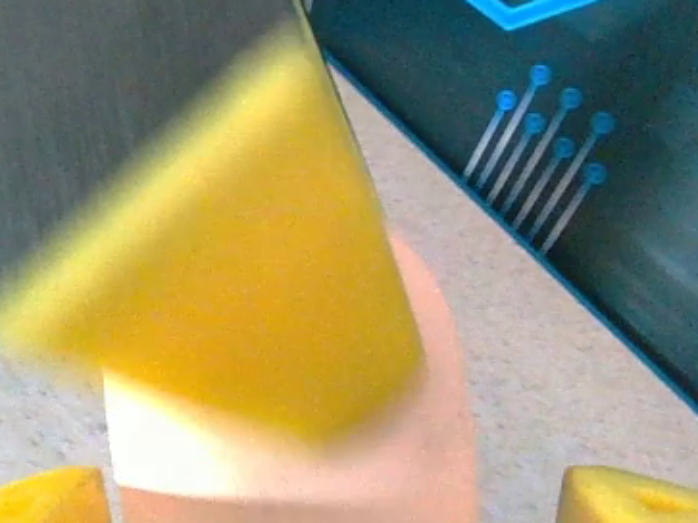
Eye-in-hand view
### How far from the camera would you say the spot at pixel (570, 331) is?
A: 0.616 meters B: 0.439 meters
A

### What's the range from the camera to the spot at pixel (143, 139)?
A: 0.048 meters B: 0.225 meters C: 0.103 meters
A

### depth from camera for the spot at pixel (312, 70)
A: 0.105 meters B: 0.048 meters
B

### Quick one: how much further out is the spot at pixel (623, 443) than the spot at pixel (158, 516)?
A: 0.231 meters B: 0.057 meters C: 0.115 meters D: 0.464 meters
D

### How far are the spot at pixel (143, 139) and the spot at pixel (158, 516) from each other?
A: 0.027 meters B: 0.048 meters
B

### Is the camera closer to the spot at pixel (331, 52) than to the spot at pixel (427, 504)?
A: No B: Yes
A

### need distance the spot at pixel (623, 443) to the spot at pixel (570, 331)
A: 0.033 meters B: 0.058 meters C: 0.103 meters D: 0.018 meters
C

